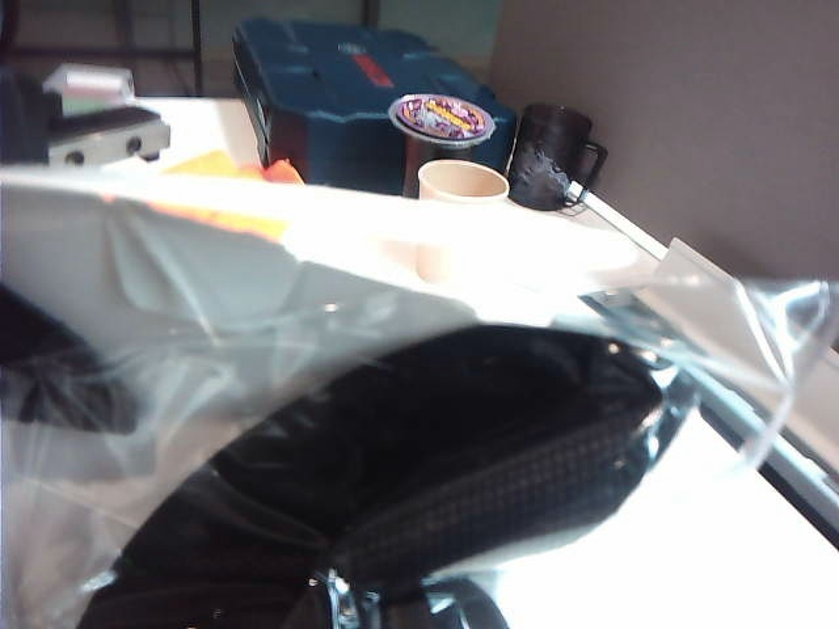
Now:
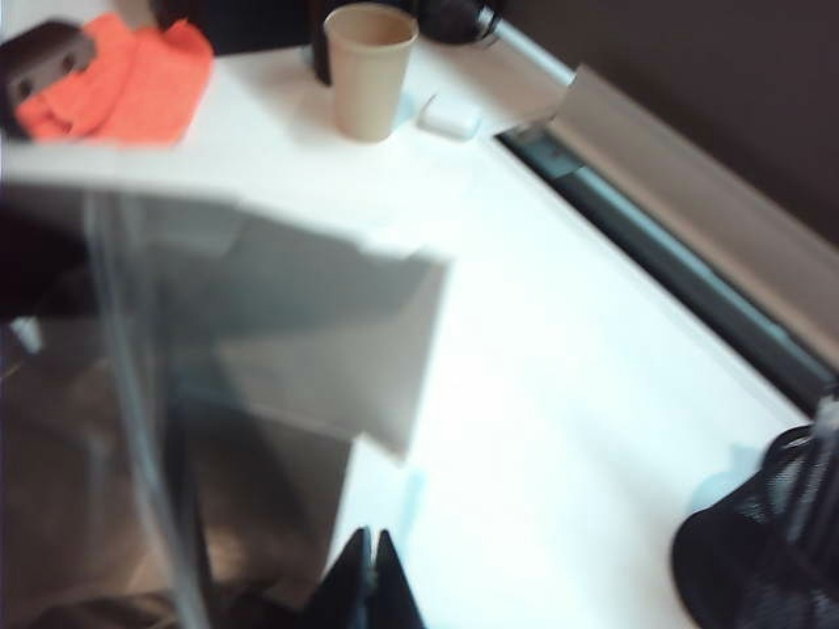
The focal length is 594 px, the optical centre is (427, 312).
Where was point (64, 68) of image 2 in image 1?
[128, 150]
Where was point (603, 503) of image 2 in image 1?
out of view
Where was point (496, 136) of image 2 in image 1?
[580, 297]
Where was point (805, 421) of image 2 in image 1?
out of view
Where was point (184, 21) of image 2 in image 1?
[284, 162]
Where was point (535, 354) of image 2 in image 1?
[620, 554]
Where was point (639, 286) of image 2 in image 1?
[748, 484]
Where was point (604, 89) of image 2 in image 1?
[703, 262]
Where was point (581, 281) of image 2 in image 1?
[677, 468]
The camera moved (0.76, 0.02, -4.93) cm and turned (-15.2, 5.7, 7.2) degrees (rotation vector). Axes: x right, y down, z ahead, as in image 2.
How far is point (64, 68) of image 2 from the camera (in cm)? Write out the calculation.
In image 1: (128, 150)
Lens distortion: small
Without the rotation = (128, 150) rotated by (15.2, -5.7, -7.2) degrees = (-23, -2)
Disparity in x = -23 − 64 = -87 px
Pixels from centre = -23 − 427 = -450 px
Depth = (focal length × move right − pixels from centre × move ahead) / disparity = (594 × 0.76 − (-450) × (-4.93)) / (-87) = (451.44 − 2218.5) / (-87) = -1767.06 / (-87) = 20.3 cm
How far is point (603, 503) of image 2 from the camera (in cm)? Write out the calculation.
In image 1: out of view, so can't triangulate
Estimated depth ≈ 35.6 cm
